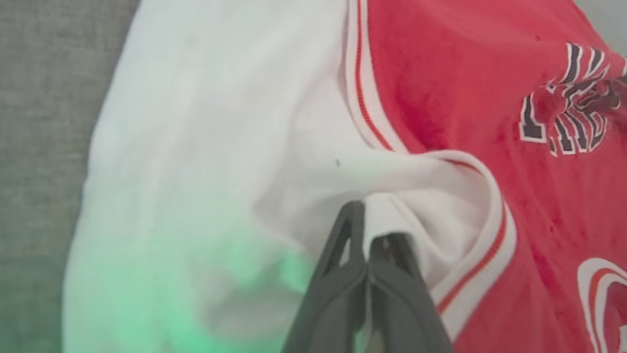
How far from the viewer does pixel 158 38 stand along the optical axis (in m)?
0.121

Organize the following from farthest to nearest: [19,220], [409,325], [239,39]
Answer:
[239,39]
[19,220]
[409,325]

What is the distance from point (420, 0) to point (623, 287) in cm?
18.1

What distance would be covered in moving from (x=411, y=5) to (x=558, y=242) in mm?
132

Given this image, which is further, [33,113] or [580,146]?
[580,146]

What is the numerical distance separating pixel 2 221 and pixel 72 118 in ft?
0.088

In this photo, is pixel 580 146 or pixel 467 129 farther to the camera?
pixel 580 146

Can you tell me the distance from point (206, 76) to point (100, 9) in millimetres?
32

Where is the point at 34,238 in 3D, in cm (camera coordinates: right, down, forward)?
(-5.8, 1.3, 9.3)

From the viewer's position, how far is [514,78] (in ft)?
0.576

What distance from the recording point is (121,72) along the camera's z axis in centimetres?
11.3

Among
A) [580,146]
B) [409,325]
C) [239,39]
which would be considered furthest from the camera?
[580,146]

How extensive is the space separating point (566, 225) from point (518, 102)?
6.7 centimetres

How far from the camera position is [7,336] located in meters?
0.087

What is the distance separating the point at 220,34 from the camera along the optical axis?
0.131 meters

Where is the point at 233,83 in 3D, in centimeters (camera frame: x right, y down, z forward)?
(-2.4, -2.8, 12.6)

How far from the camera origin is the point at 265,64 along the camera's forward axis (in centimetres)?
13.3

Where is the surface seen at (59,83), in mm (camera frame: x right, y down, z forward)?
(-62, -23, 105)

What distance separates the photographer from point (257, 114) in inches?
4.88

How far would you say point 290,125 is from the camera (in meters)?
0.125

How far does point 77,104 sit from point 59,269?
39 millimetres

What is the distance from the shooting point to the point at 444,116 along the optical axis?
15.8 cm

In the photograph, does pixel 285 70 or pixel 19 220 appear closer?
pixel 19 220
